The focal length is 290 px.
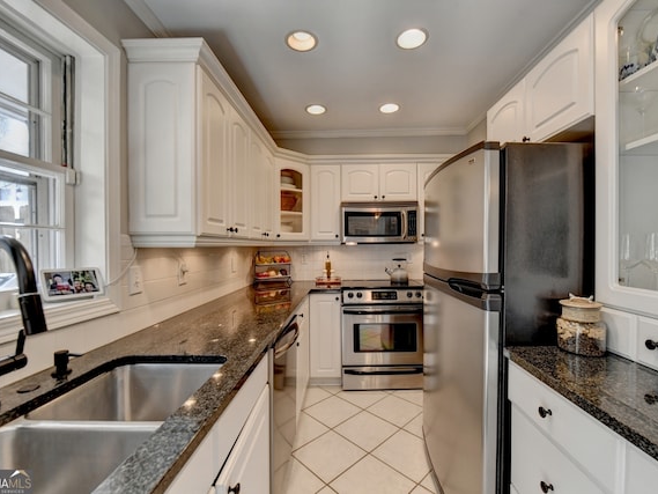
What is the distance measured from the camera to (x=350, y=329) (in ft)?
8.89

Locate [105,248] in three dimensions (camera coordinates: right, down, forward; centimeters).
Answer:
(-95, 1, 126)

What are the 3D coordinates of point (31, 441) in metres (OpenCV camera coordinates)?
(-0.75, 0.49, 0.75)

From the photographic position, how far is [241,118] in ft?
6.40

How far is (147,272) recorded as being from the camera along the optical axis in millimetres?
1511

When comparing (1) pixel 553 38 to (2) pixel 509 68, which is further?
(2) pixel 509 68

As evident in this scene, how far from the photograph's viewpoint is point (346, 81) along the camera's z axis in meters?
2.20

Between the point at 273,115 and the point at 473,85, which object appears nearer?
the point at 473,85

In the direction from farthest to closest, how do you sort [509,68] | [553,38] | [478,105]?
[478,105], [509,68], [553,38]

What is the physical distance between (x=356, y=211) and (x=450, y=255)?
5.30 ft

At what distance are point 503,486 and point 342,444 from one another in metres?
1.05

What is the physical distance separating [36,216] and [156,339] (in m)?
0.66

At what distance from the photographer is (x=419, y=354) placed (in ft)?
8.72

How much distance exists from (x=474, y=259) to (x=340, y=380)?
2.03m

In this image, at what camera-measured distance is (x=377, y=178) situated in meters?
3.07

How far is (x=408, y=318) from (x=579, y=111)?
6.31ft

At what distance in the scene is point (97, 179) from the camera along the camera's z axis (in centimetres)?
126

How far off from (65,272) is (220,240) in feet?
2.22

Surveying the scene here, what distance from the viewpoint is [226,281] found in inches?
96.3

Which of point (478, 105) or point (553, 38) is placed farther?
point (478, 105)

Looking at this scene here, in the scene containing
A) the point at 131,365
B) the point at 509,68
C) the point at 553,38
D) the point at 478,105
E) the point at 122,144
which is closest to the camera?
the point at 131,365

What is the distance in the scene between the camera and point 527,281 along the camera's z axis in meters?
1.16

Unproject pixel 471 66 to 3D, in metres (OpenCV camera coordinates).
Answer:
(0.97, -1.23, 2.01)
